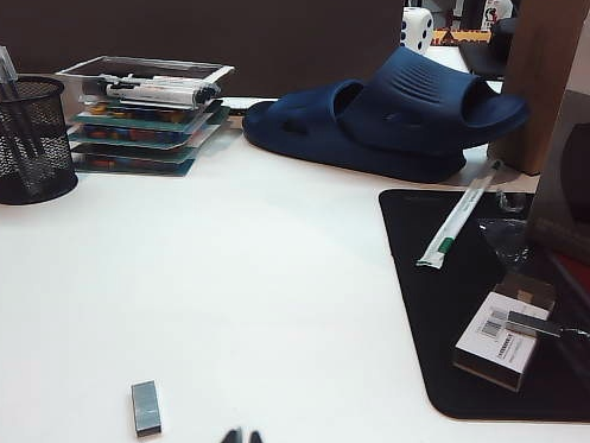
Prompt: Which has the larger depth value, the surface at (94, 81) or the surface at (490, 260)? Reply in plain English.
Response: The more distant is the surface at (94, 81).

Prompt: Which has the larger depth value, the surface at (39, 135) or the surface at (133, 38)? Reply in plain English.
Response: The more distant is the surface at (133, 38).

Prompt: Which has the larger depth value, the surface at (190, 442) or the surface at (279, 59)? Reply in plain English.
Response: The more distant is the surface at (279, 59).

Prompt: The surface at (184, 416) — depth (millimetres)? Reply in plain English.
Response: Close to 290 millimeters.

